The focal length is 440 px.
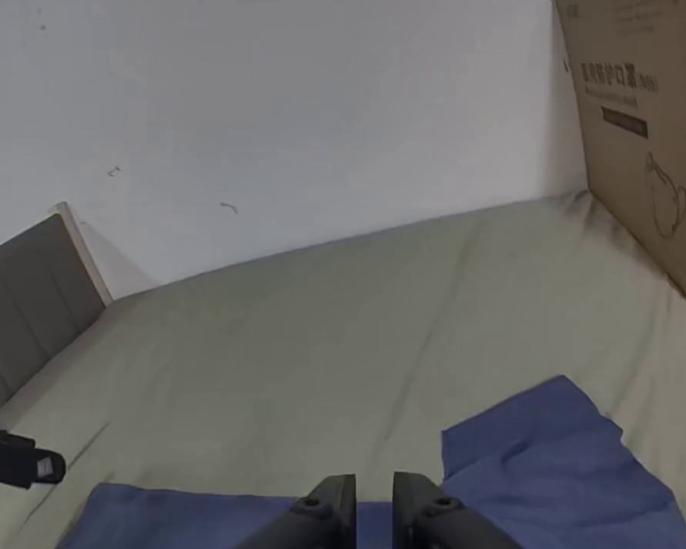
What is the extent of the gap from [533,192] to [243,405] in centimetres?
83.2

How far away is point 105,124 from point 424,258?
1.002 meters

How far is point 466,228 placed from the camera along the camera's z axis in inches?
36.73

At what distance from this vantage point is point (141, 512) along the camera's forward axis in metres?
0.438

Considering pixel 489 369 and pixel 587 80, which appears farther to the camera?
pixel 587 80

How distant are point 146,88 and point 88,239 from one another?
0.558 m

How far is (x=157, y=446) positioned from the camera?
55.3 centimetres

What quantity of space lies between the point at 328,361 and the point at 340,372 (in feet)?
0.133

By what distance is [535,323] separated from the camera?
54.2 centimetres

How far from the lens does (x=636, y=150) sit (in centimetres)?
59.4

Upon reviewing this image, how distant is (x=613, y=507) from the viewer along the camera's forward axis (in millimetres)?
274

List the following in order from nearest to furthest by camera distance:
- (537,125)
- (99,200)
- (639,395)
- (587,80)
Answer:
(639,395) < (587,80) < (537,125) < (99,200)

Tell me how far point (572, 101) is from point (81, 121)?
1358mm

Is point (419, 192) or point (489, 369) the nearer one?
point (489, 369)

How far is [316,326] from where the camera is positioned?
2.399ft

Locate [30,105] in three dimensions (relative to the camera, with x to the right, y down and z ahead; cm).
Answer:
(-103.2, -56.8, 114.3)

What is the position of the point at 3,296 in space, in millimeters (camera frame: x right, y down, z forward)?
(-945, 46, 982)

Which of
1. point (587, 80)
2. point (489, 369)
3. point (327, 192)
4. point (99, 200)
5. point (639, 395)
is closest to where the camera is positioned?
point (639, 395)

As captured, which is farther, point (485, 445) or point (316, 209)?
point (316, 209)

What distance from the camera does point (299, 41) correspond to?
0.955 metres

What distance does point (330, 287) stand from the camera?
86.2 centimetres

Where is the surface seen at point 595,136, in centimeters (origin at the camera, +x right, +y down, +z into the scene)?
(53.4, -30.3, 80.5)

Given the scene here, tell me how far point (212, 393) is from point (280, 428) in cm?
17.4
